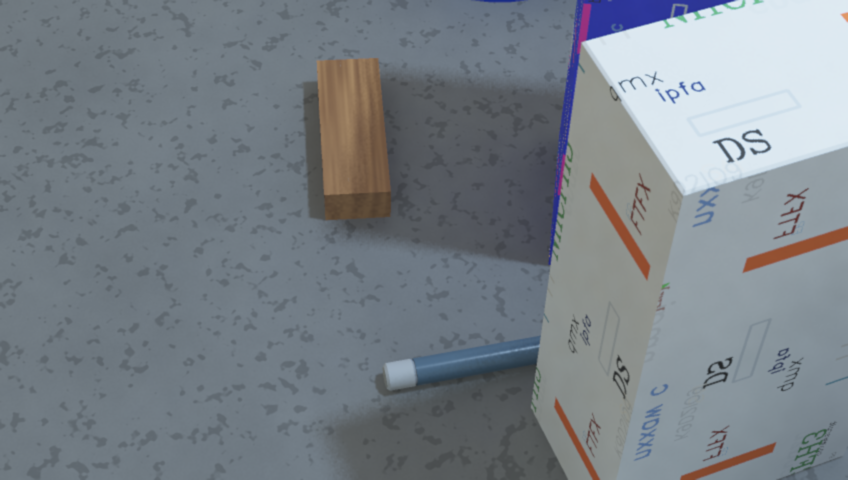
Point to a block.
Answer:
(353, 139)

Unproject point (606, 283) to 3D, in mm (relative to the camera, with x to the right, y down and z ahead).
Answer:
(53, 13, 433)

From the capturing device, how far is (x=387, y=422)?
0.536 meters

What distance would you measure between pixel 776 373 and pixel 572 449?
0.266ft

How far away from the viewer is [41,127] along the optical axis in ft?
2.049

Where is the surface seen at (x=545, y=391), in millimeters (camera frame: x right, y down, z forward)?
(42, 53, 518)

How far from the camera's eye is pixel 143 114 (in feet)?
2.068

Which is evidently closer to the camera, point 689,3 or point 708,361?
point 708,361

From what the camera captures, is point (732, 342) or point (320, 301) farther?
point (320, 301)

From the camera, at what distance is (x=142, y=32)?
66.2 centimetres

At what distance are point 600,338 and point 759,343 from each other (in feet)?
0.154

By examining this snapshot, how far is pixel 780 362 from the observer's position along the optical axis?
45.6 cm

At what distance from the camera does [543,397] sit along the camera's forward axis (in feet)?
1.715

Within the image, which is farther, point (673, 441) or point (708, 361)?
point (673, 441)

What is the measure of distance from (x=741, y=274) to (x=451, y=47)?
0.921ft

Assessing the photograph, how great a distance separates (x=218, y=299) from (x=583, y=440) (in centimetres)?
15.8

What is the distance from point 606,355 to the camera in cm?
45.0

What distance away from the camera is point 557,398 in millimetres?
508
